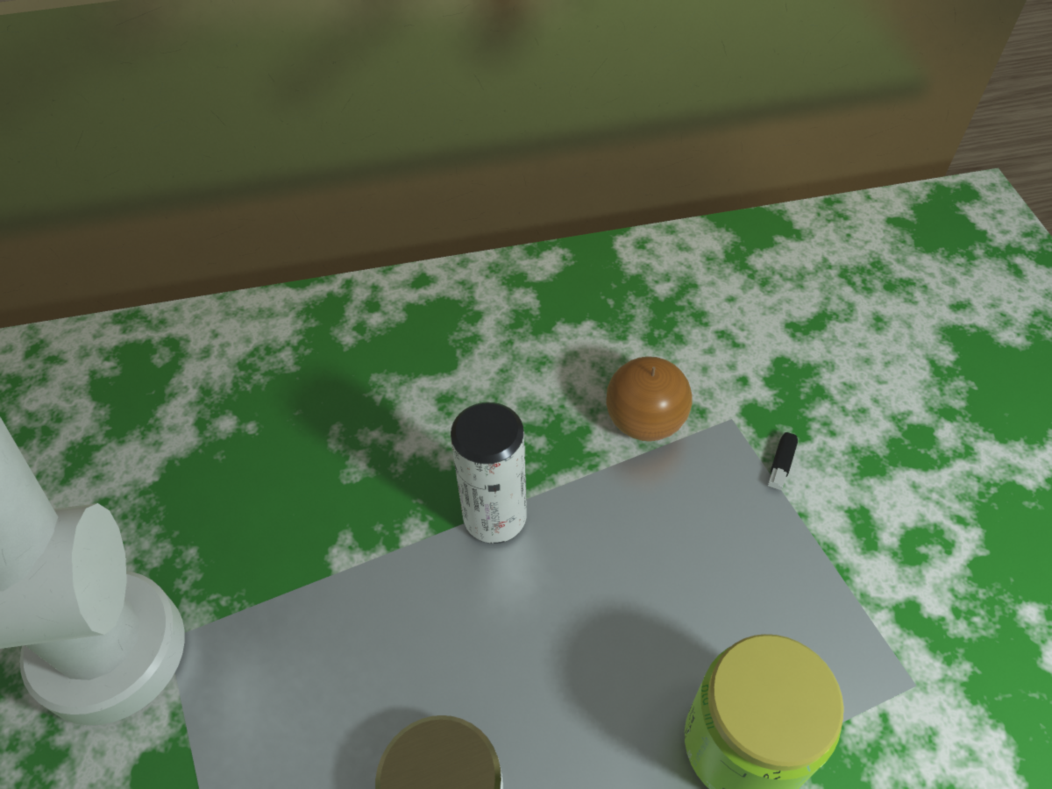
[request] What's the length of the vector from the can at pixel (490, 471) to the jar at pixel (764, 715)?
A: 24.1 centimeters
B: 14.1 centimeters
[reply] A
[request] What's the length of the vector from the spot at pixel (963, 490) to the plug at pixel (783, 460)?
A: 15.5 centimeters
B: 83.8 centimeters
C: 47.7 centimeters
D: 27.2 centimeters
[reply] A
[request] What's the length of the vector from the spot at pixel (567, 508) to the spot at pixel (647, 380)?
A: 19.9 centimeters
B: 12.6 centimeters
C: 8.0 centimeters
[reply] B
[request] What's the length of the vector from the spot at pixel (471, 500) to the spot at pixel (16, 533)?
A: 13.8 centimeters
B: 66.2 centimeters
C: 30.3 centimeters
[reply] C
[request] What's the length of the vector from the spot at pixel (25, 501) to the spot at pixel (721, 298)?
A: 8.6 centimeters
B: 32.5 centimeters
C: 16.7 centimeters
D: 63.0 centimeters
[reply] D
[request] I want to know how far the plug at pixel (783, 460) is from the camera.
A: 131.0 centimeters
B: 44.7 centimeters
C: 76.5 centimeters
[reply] C
